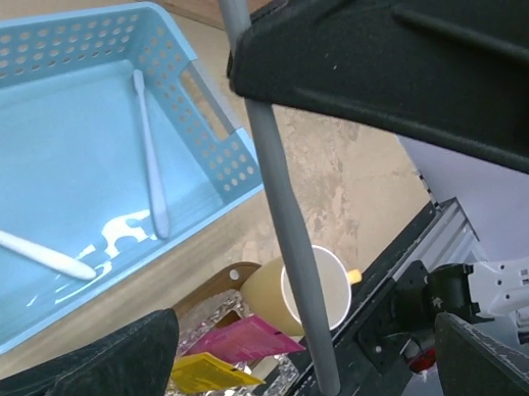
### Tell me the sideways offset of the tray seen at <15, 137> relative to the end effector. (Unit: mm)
Close to 270 millimeters to the left.

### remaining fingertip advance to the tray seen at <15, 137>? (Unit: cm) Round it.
25 centimeters more.

